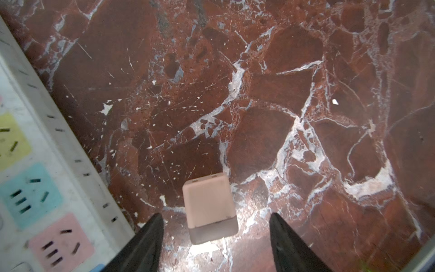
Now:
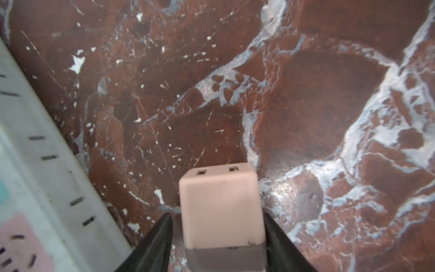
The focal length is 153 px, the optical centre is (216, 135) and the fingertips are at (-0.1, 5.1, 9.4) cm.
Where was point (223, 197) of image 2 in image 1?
[210, 192]
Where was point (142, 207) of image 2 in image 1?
[150, 209]
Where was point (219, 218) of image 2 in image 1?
[208, 205]
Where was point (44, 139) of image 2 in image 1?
[81, 162]
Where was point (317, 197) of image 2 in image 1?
[265, 193]
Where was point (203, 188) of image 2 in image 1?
[198, 188]
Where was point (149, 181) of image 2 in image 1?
[156, 190]
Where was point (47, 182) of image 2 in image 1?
[89, 191]
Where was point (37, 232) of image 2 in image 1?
[83, 226]
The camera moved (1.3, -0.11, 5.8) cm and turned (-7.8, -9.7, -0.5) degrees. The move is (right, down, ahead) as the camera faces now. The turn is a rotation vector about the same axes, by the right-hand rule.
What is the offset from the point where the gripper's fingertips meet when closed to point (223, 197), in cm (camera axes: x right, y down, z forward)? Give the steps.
In image 1: (210, 192)
Lens distortion: small, but non-square pixels can throw off triangulation
Depth by eye ≈ 7.4 cm
Right of the camera ≈ 0.3 cm
Down from the camera ≈ 2.8 cm
Offset = (right, down, depth) − fingertips = (0.3, 2.8, 7.4) − (-0.1, 5.1, 9.4) = (0.4, -2.3, -2.0) cm
Between the fingers? no
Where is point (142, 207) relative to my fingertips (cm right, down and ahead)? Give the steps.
In image 1: (150, 209)
Lens distortion: small
Corrected for the turn = (150, 209) rotated by (7.8, 9.7, 0.5) degrees = (181, 181)
Disparity in x = 181 − 142 = 39 px
Pixels from centre = 181 − 216 = -35 px
Depth = (focal length × move right − pixels from centre × move ahead) ÷ disparity = (153 × 1.3 − (-35) × 5.8) ÷ 39 = (198.9 − (-203)) ÷ 39 = 401.9 ÷ 39 = 10.3 cm
Right of the camera ≈ -5.0 cm
Down from the camera ≈ 4.5 cm
Offset = (right, down, depth) − fingertips = (-5.0, 4.5, 10.3) − (-0.1, 5.1, 9.4) = (-4.9, -0.6, 0.9) cm
Between the fingers? maybe
